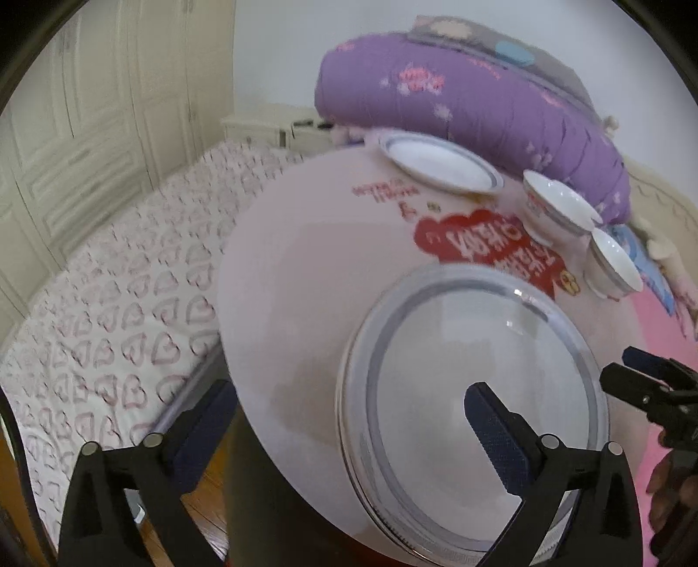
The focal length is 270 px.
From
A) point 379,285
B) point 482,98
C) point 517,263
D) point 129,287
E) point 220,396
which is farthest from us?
point 129,287

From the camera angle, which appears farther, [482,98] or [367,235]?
[482,98]

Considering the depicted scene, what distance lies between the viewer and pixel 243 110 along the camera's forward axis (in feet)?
5.01

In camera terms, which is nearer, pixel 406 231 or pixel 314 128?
pixel 406 231

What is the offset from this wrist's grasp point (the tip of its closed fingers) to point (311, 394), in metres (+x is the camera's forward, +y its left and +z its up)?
(0.032, 0.021, -0.019)

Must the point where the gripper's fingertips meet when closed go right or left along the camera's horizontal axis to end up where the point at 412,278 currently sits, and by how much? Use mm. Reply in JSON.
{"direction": "right", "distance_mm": 45}

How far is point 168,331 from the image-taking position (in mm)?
697

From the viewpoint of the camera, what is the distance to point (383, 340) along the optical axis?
0.522ft

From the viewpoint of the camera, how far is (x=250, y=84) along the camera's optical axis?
1.49m

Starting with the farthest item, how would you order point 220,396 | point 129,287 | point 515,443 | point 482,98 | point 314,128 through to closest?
point 314,128 > point 129,287 > point 482,98 > point 220,396 > point 515,443

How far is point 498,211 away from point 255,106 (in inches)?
78.05

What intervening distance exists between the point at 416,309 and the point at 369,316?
0.04 meters

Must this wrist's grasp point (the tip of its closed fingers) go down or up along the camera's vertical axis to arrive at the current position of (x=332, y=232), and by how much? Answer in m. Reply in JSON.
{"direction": "up", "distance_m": 0.106}

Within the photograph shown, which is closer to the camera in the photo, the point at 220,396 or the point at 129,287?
the point at 220,396

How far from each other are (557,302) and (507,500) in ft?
0.83

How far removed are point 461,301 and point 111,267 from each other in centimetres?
117.0

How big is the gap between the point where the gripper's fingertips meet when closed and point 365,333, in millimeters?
34

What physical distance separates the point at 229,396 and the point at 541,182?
0.51m

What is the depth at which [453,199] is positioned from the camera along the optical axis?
14.76 inches

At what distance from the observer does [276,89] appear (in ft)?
4.92

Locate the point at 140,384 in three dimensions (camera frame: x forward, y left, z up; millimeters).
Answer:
(588, 556, -215)

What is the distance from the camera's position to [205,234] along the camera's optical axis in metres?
0.94

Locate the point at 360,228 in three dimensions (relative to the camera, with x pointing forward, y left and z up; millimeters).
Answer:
(285, -15, 79)

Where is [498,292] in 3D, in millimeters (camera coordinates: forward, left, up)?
(202, -121, 10)

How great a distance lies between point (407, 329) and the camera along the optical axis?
0.17 meters

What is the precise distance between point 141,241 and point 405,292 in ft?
3.79

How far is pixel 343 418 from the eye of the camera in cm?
12.8
